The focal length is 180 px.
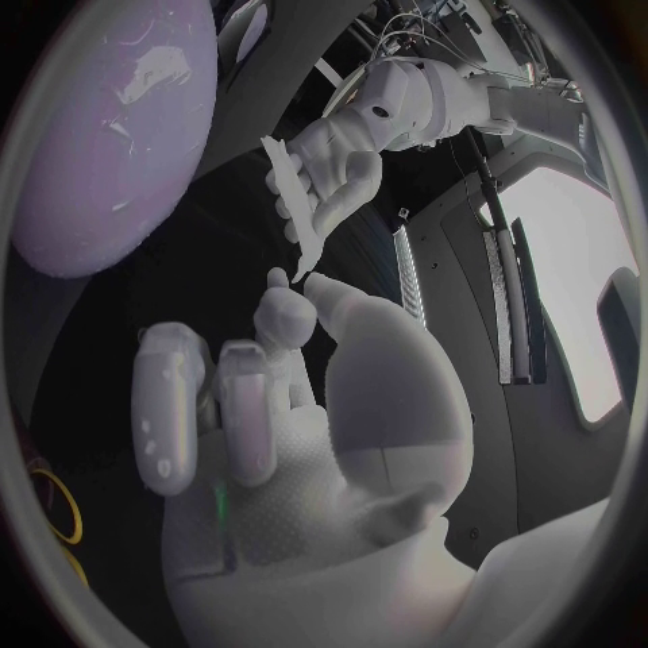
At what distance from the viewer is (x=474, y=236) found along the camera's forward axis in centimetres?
165.8

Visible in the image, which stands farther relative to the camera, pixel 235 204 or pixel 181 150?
pixel 235 204

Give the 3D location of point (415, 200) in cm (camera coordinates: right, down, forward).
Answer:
(166.6, -170.9, 260.4)

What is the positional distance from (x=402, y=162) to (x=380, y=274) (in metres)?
1.86

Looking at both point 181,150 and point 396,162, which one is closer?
point 181,150

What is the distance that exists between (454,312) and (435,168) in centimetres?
209.4

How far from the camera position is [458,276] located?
1.70 m

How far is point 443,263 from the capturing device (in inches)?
76.47

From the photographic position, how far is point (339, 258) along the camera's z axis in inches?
50.33

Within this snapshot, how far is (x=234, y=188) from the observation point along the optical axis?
2.459ft

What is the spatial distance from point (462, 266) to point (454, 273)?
0.12 metres

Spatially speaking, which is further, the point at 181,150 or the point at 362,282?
the point at 362,282

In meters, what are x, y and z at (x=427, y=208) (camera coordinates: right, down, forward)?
(1.893, -1.611, 2.591)

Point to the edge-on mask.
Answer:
(292,203)

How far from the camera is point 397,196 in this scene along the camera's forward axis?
2607 mm

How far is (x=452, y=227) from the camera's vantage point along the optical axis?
2.00 meters

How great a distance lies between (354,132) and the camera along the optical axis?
15.6cm

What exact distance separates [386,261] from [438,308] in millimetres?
762
